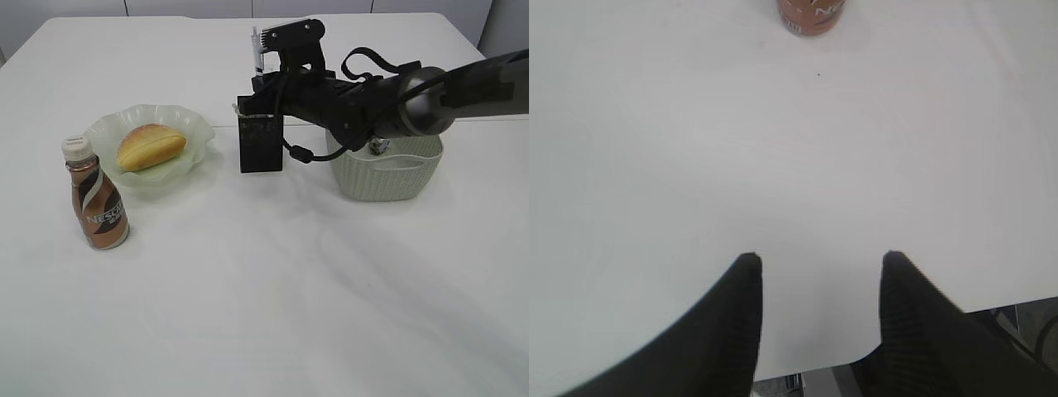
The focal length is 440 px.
| claw alignment to the coffee at <815, 0> (centimetres) | left by 0.2 and up by 7.2 |
| forward TCP travel left to the coffee at <815, 0> (centimetres) | 22.9 |
